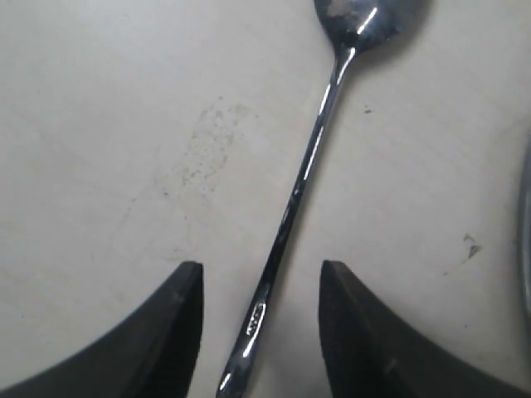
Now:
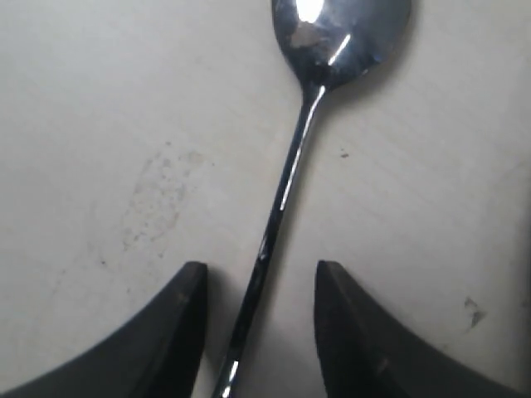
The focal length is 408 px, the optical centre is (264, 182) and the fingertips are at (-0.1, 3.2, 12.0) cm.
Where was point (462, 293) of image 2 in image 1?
[461, 230]
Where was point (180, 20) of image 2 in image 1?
out of view
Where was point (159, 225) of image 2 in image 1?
[212, 165]
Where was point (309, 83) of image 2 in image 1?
[341, 46]
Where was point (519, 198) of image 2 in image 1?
[515, 151]
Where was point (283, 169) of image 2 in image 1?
[315, 122]
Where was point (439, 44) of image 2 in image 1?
[452, 18]
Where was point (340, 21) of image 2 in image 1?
out of view
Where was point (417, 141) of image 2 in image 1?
[429, 100]
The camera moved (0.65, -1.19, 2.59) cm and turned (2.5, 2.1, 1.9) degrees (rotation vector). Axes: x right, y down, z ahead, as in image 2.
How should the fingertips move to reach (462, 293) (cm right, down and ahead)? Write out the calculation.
In image 1: (461, 230)
Lens distortion: small
Corrected for the turn = (461, 230) rotated by (-2.5, -2.1, -1.9) degrees = (446, 241)
Shift in y = 241 - 293 = -52 px
Pixels from centre = 241 - 182 = 59 px
Depth = (focal length * move down - pixels from centre * move ahead) / shift = (408 * (-1.19) - 59 * 2.59) / (-52) = (-485.52 - 152.81) / (-52) = -638.33 / (-52) = 12.3 cm
Right of the camera = (x - centre x) * depth / focal length = (462 - 264) * 12.3 / 408 = 6.0 cm
Down from the camera = (y - centre y) * depth / focal length = (293 - 182) * 12.3 / 408 = 3.3 cm
From the fingertips = (right, down, depth) - fingertips = (6.0, 3.3, 12.3) - (-0.1, 3.2, 12.0) = (6.1, 0.1, 0.3) cm
Would closing now pinch that exact spot? no
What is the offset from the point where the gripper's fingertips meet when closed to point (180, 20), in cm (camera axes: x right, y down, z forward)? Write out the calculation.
In image 1: out of view, so can't triangulate
Depth: about 12.0 cm
Right of the camera = (x - centre x) * depth / focal length = (180 - 264) * 12.0 / 408 = -2.5 cm
Down from the camera = (y - centre y) * depth / focal length = (20 - 182) * 12.0 / 408 = -4.8 cm
From the fingertips = (right, down, depth) - fingertips = (-2.5, -4.8, 12.0) - (-0.1, 3.2, 12.0) = (-2.4, -8.0, 0.0) cm
Would closing now pinch that exact spot? no
